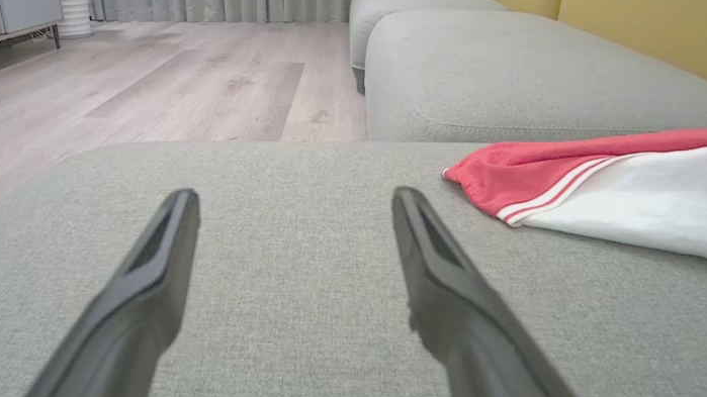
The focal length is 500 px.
### Which is further off, the surface at [25, 39] or the surface at [21, 24]?
the surface at [25, 39]

### Estimate how far from the lens the surface at [70, 87] is.
~1.90 metres

### Depth to the surface at [349, 66], please.
~2.33 metres

### Camera distance of the surface at [661, 195]?
~0.33 metres

### Does the surface at [314, 373] or the surface at [603, 5] sit farther from the camera?
the surface at [603, 5]

